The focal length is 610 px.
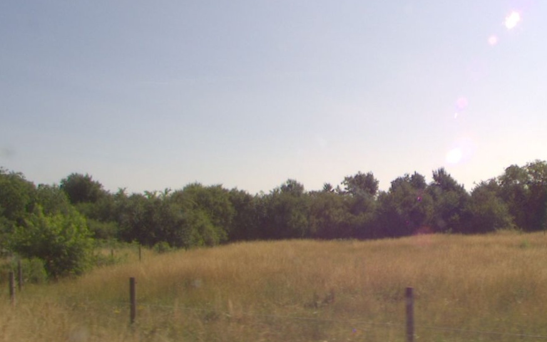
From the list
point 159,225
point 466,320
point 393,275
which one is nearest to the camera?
point 466,320

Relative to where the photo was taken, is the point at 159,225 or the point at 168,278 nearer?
the point at 168,278

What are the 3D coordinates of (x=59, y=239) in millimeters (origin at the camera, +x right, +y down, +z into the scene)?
(-9849, 3213, 31048)

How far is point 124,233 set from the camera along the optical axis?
208 ft

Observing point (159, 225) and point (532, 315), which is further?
point (159, 225)

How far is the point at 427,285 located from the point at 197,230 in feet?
178

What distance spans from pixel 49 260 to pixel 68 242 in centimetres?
142

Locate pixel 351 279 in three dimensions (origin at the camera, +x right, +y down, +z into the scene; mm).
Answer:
(2729, 3660, 21368)

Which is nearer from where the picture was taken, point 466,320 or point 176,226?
point 466,320

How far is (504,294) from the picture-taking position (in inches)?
607

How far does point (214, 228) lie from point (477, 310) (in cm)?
6585

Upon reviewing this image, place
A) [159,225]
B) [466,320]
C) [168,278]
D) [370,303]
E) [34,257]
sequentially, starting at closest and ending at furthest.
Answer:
[466,320]
[370,303]
[168,278]
[34,257]
[159,225]

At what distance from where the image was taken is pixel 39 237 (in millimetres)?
31481

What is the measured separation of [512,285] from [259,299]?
7713 mm

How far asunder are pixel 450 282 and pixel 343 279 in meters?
4.88

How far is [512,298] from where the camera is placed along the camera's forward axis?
15.2m

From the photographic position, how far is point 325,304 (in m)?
17.2

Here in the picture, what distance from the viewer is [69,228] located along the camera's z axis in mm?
31998

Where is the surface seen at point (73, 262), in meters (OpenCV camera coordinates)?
(-9.56, 4.37, 32.03)

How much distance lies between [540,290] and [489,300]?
142cm

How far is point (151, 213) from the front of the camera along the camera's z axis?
65.4 meters

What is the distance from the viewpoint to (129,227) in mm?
64033

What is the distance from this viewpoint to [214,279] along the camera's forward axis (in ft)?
80.5
